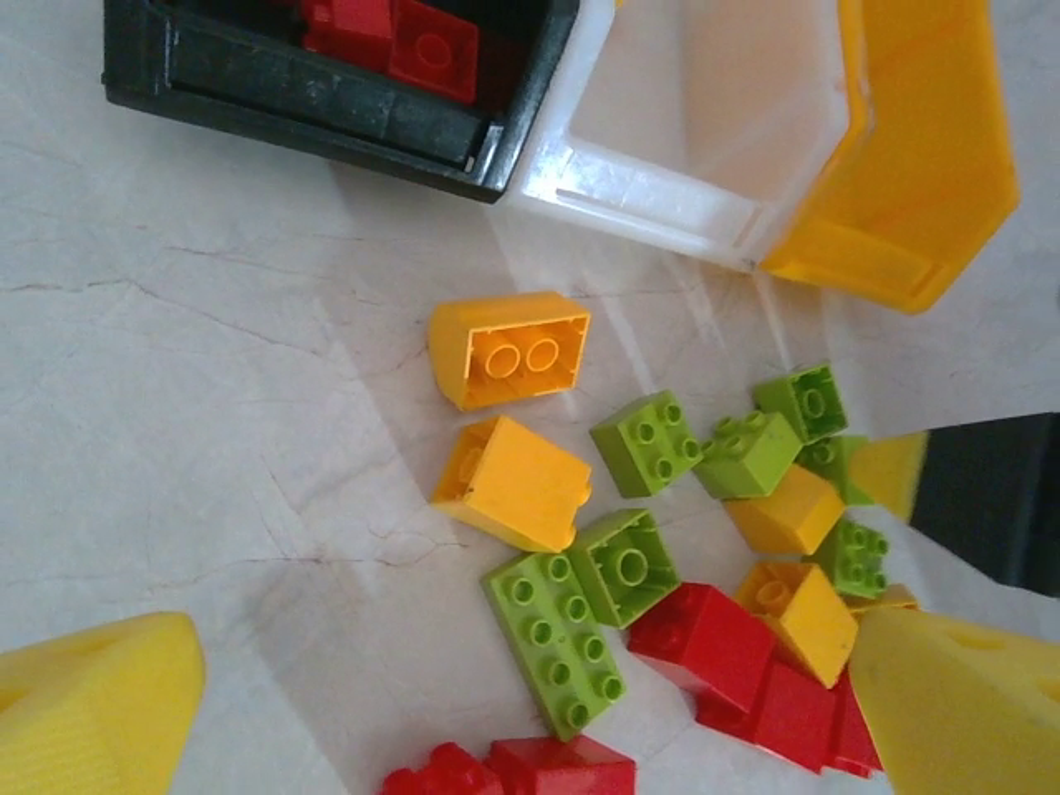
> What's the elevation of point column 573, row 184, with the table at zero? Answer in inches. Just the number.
1.5
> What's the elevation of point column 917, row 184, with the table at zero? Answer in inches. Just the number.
1.6
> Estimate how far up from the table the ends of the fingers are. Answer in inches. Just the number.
5.1
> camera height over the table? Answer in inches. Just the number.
8.5
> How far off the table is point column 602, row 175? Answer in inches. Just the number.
1.7
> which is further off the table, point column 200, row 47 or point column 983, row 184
point column 983, row 184
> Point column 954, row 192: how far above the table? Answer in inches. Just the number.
2.3
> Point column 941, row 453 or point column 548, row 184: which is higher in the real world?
point column 941, row 453
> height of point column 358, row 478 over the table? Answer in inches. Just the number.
0.0
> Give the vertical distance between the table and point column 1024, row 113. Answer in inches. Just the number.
0.0
